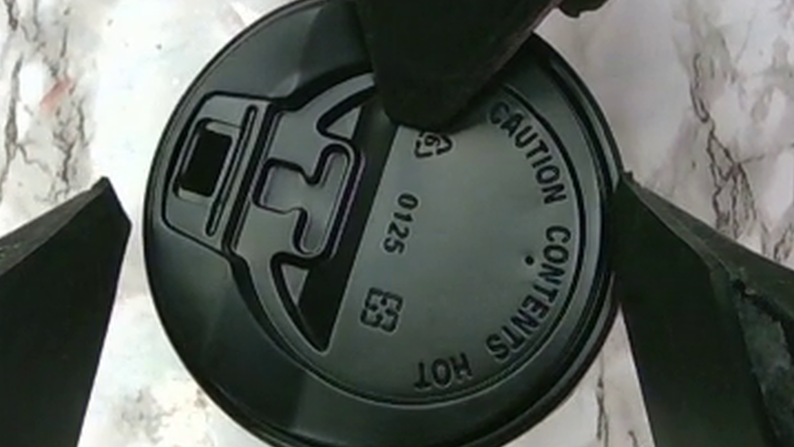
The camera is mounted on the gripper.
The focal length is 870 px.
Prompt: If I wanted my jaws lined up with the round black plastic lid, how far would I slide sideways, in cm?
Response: right: 0.4

